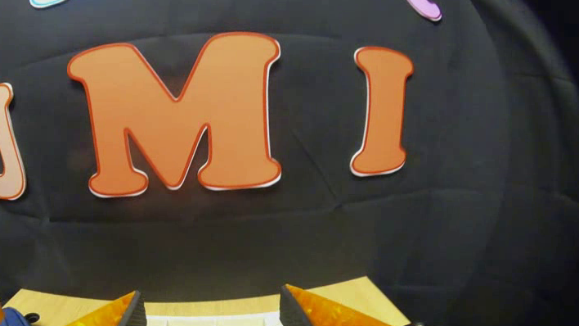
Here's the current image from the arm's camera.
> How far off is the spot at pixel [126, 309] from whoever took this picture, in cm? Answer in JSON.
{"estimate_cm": 9.5}
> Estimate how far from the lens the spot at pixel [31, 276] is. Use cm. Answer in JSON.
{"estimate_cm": 37.3}
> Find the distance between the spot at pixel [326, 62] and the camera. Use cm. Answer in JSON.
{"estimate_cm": 46.9}
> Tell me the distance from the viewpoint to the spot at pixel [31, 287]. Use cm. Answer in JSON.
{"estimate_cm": 37.3}
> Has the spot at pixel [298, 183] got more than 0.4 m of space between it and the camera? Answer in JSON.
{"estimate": true}
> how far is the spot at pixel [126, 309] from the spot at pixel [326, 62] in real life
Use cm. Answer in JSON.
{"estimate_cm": 50.6}
